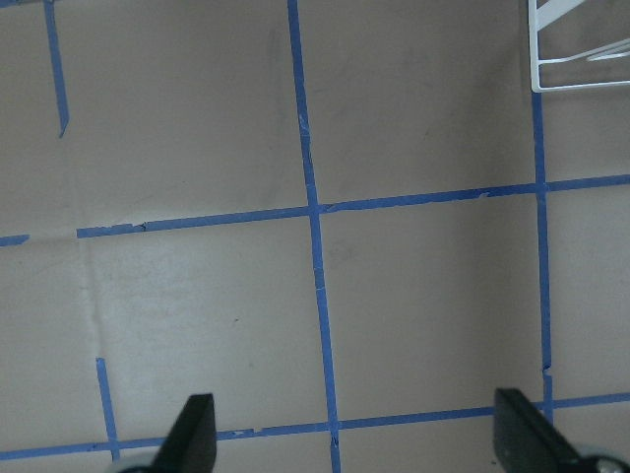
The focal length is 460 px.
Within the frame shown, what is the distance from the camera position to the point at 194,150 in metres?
0.47

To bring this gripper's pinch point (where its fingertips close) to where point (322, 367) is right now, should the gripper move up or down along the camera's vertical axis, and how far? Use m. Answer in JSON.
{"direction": "down", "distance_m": 0.084}

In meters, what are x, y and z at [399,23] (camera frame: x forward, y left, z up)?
(0.455, -0.082, 0.212)

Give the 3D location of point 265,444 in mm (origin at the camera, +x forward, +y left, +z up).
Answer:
(508, 58, -231)

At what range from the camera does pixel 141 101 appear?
46.4 cm

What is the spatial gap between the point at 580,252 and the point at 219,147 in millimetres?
394

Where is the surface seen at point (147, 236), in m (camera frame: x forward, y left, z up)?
(0.480, 0.178, 0.001)

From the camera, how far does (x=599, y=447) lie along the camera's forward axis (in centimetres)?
51.0

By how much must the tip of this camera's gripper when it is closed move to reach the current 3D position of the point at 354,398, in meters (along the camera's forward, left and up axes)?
(0.342, -0.030, -0.120)

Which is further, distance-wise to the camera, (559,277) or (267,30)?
(559,277)

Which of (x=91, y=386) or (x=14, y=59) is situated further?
(x=91, y=386)

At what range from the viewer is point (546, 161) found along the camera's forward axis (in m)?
0.47

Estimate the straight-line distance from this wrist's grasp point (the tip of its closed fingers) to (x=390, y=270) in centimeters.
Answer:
33.3

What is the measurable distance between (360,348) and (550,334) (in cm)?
20.6

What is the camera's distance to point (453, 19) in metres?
0.46

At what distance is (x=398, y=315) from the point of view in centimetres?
49.1

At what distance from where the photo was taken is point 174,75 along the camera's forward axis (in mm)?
461

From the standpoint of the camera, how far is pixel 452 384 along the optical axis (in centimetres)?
50.1

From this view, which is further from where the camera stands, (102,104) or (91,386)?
(91,386)

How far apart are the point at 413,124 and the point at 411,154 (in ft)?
0.10

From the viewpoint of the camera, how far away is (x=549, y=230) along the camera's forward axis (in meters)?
0.48

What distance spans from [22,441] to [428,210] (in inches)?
20.29

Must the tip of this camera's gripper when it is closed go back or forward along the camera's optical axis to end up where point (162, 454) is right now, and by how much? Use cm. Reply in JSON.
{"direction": "back", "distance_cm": 4.9}

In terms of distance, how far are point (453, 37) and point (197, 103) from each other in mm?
265

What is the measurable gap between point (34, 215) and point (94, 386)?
195 millimetres
